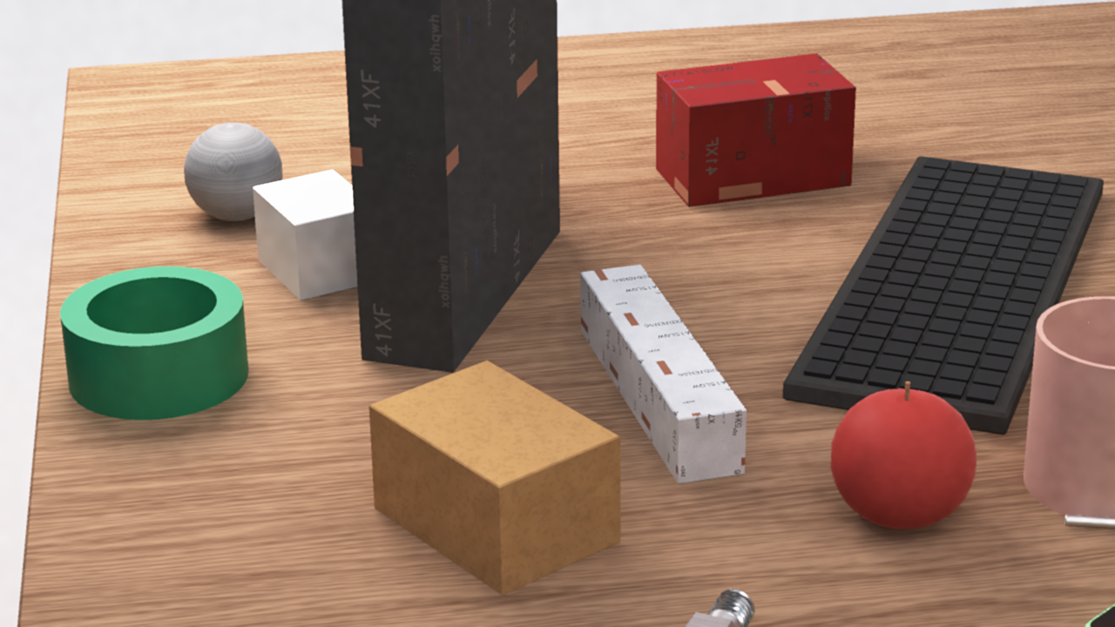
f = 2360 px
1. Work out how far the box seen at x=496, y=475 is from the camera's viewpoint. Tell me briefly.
The distance from the camera to the box seen at x=496, y=475 is 1.17m.
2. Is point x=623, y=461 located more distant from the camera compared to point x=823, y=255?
No
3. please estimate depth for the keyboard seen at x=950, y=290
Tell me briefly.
The depth of the keyboard seen at x=950, y=290 is 1.46m.
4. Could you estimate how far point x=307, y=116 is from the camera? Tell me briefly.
Looking through the camera, point x=307, y=116 is about 1.78m away.
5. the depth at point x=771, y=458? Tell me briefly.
Point x=771, y=458 appears at a camera distance of 1.31m.
